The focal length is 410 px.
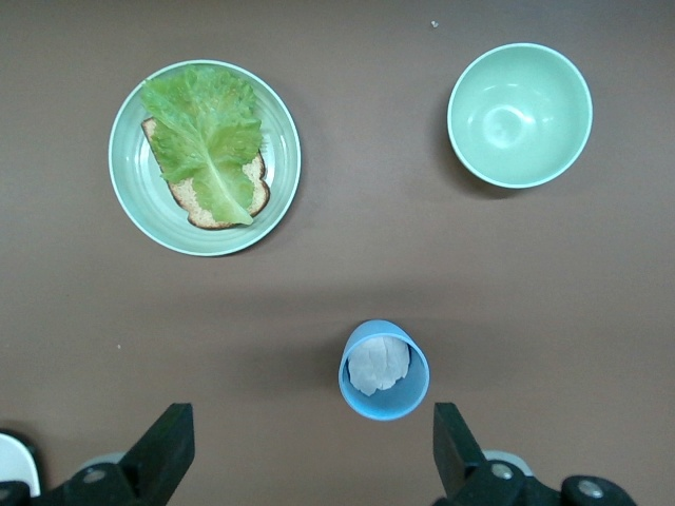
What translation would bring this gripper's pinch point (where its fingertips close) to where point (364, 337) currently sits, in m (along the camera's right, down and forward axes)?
(0.031, 0.010, 0.204)

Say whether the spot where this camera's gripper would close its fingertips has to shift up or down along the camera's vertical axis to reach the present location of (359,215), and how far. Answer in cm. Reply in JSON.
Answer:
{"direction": "up", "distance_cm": 10.8}

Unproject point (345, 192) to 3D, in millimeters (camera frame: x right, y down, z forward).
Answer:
(5, -71, 444)

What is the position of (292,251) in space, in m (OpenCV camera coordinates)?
(-0.053, -0.007, 0.450)

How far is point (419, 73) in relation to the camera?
1.423ft

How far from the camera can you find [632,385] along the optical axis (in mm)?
454

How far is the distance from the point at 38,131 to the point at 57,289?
0.176 m

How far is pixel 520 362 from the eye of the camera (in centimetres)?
45.5

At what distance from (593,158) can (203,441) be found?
537mm

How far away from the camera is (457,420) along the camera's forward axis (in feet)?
0.437

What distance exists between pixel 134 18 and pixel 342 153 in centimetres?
26.6

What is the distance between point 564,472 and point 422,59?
1.603 feet

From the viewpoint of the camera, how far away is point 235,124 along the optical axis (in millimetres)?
404

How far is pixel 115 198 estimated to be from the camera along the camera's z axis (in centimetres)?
45.0

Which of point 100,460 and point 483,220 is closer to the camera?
point 483,220

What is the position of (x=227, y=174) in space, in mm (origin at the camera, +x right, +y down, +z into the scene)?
(-115, -84, 413)

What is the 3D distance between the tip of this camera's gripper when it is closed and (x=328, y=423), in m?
0.325

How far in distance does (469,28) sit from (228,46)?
25.8 centimetres

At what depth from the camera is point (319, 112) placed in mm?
439

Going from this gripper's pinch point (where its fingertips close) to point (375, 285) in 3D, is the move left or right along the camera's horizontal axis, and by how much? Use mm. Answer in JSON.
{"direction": "right", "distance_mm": 49}

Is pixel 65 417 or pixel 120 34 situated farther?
pixel 65 417

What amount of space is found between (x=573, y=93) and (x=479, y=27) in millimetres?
122

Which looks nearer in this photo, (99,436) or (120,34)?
(120,34)

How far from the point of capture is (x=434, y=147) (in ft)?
1.441

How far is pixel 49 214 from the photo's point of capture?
17.79 inches
